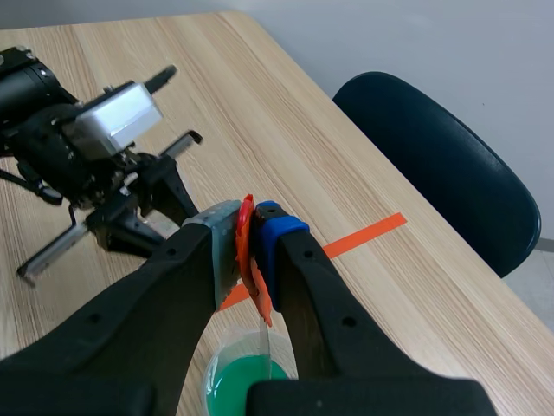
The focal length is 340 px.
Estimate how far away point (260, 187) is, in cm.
50.8
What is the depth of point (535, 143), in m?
1.046
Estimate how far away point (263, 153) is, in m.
0.550
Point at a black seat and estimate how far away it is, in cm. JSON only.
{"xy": [439, 155], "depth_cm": 56.9}
